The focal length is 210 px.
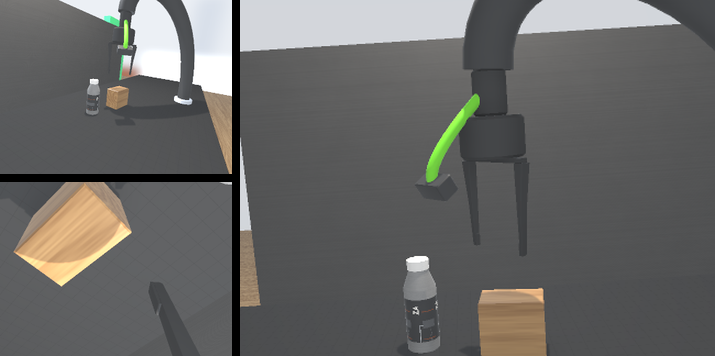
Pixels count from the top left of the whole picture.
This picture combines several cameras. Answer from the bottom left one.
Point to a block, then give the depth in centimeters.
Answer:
(74, 227), 15.7 centimeters

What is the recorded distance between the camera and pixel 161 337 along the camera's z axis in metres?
0.714

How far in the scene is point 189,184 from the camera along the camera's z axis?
227 millimetres

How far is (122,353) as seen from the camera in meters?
0.414

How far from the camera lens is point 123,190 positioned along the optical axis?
22.1 cm

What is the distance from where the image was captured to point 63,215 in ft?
0.493

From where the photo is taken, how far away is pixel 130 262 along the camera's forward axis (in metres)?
0.283
